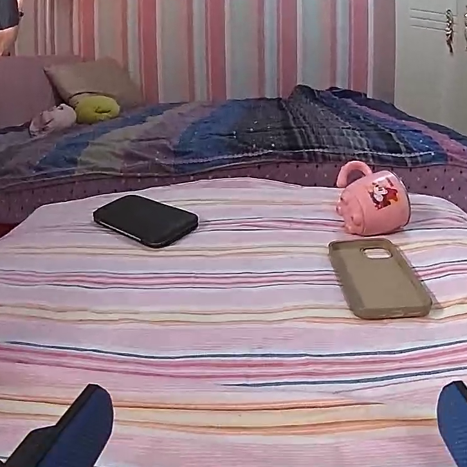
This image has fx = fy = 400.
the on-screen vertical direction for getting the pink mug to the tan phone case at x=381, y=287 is down
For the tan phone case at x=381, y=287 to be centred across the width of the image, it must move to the left.
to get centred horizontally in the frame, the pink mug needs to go left.
